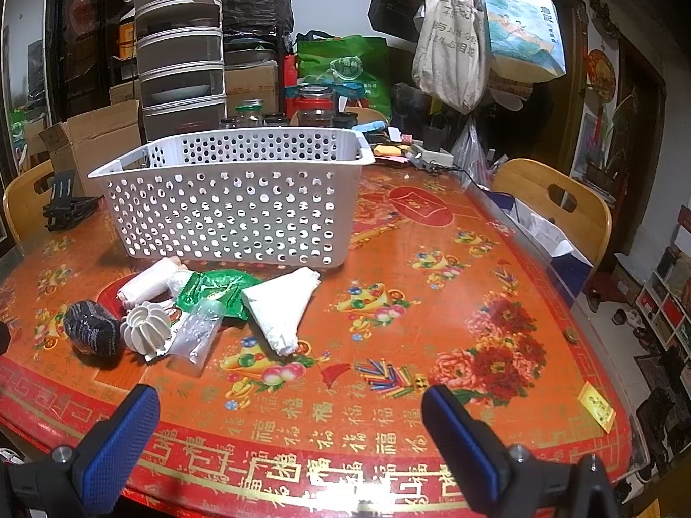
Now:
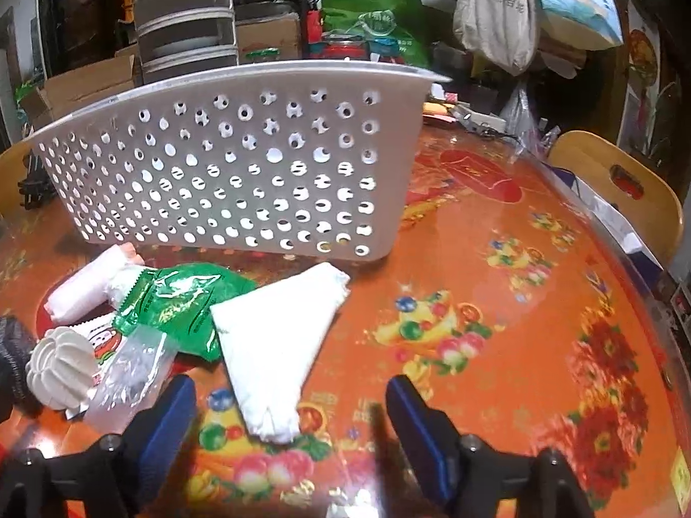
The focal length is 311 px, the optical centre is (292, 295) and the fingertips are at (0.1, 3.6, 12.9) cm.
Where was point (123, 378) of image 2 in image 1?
[197, 328]
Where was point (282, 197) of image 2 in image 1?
[280, 229]
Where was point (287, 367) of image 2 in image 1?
[287, 317]
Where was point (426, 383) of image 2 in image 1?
[367, 330]
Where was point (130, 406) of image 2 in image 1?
[199, 342]
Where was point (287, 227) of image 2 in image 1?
[282, 247]
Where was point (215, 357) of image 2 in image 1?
[245, 318]
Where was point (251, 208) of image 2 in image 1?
[259, 236]
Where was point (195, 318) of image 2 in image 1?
[229, 299]
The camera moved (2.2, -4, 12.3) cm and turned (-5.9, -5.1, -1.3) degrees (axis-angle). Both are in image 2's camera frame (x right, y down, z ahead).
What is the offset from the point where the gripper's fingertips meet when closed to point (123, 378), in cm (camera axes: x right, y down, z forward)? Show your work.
Same point in image 1: (197, 328)
Lens distortion: too large to triangulate
Estimated depth ≈ 12.8 cm
Right of the camera ≈ -8.0 cm
Down from the camera ≈ 4.0 cm
From the fingertips = (right, down, depth) − fingertips = (-8.0, 4.0, 12.8) − (0.1, 3.6, 12.9) = (-8.1, 0.4, -0.1) cm
Between the fingers? no
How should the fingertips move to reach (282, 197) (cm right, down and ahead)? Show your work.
Same point in image 1: (280, 229)
Lens distortion: small
Corrected for the turn = (280, 229) rotated by (5.9, 5.1, 1.3) degrees = (310, 195)
Shift in x = 310 − 282 = 28 px
Pixels from centre = 310 − 292 = 18 px
Depth = (focal length × move right − pixels from centre × move ahead) / shift = (311 × 2.2 − 18 × 12.3) / 28 = (684.2 − 221.4) / 28 = 462.8 / 28 = 16.5 cm
Right of the camera ≈ -0.5 cm
Down from the camera ≈ -5.4 cm
From the fingertips = (right, down, depth) − fingertips = (-0.5, -5.4, 16.5) − (0.1, 3.6, 12.9) = (-0.6, -9.0, 3.6) cm
Between the fingers? no
